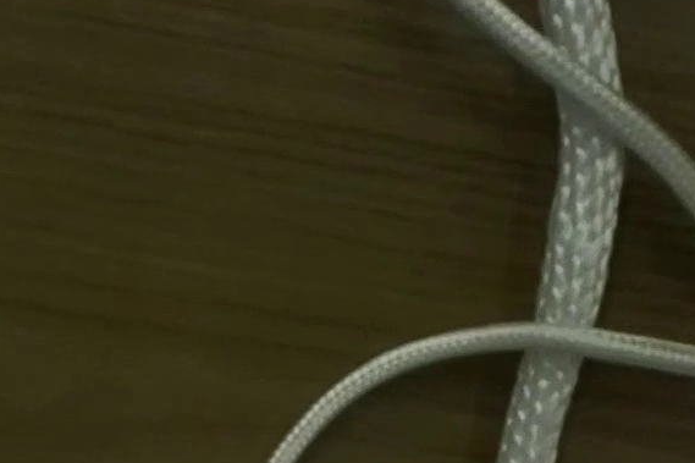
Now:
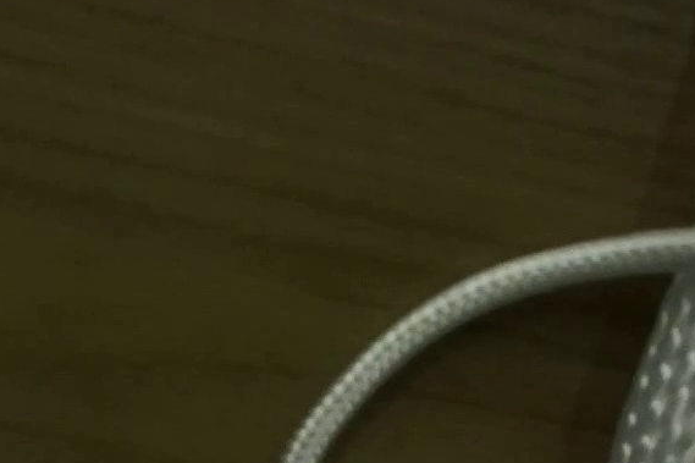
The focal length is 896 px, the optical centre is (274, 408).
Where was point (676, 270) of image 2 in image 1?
[524, 348]
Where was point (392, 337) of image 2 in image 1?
[325, 400]
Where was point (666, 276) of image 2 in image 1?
[518, 352]
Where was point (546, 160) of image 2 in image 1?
[424, 277]
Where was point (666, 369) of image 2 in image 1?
[521, 414]
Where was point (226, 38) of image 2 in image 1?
[202, 205]
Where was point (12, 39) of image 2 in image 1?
[57, 212]
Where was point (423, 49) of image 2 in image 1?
[335, 207]
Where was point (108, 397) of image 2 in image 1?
[129, 448]
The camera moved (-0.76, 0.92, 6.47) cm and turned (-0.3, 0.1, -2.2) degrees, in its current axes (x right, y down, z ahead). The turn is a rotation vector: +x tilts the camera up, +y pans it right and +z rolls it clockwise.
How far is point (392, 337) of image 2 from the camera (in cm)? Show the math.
Match in image 1: (325, 400)
Lens distortion: small
Corrected for the turn = (325, 400) rotated by (0.3, -0.1, 2.2) degrees = (324, 397)
Shift in x = 324 - 392 = -68 px
Pixels from centre = 324 - 274 = 50 px
Depth = (focal length * move right - pixels from centre * move ahead) / shift = (896 * (-0.76) - 50 * 6.47) / (-68) = (-680.96 - 323.5) / (-68) = -1004.46 / (-68) = 14.8 cm
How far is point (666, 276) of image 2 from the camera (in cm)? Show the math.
Match in image 1: (518, 352)
Lens distortion: small
Corrected for the turn = (518, 352) rotated by (0.3, -0.1, 2.2) degrees = (518, 357)
Shift in x = 518 - 666 = -148 px
Pixels from centre = 518 - 274 = 244 px
Depth = (focal length * move right - pixels from centre * move ahead) / shift = (896 * (-0.76) - 244 * 6.47) / (-148) = (-680.96 - 1578.68) / (-148) = -2259.64 / (-148) = 15.3 cm
